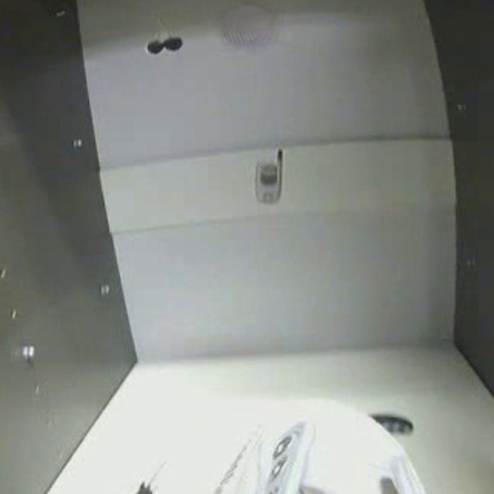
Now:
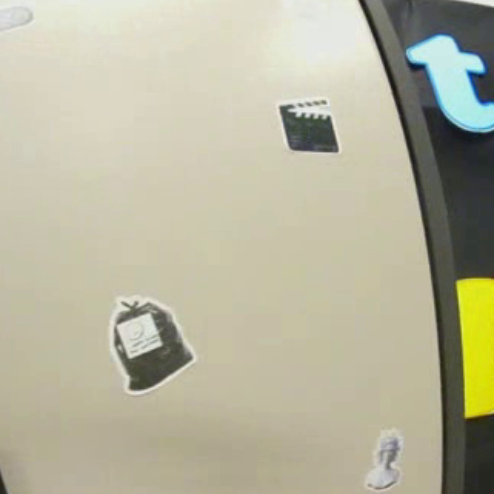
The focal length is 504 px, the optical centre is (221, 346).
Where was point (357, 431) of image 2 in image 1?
moved
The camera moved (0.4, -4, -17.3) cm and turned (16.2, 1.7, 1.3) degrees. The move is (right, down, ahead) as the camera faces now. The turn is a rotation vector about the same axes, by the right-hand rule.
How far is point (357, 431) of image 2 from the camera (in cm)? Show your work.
Same point in image 1: it moved, so can't triangulate
Depth by eye: about 32.9 cm
